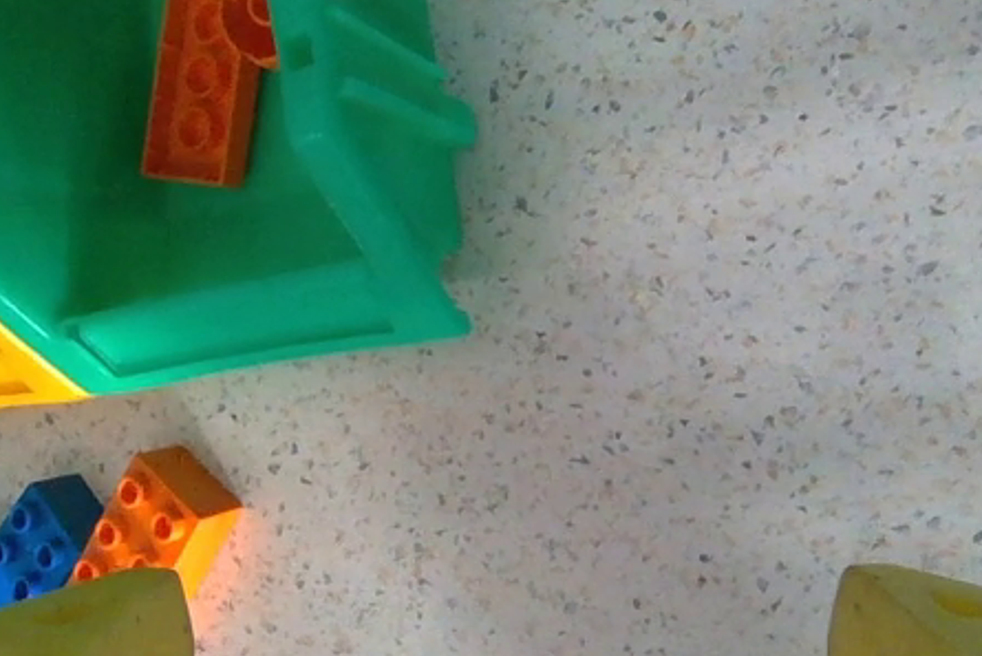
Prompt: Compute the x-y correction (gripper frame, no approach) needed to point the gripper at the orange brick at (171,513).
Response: left: 10 centimeters, down: 10 centimeters

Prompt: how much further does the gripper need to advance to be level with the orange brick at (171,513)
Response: 13 centimeters

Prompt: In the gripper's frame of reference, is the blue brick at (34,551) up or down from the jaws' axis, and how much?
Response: down: 12 centimeters

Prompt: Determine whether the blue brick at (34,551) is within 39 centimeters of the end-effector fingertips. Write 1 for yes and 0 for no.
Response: 1

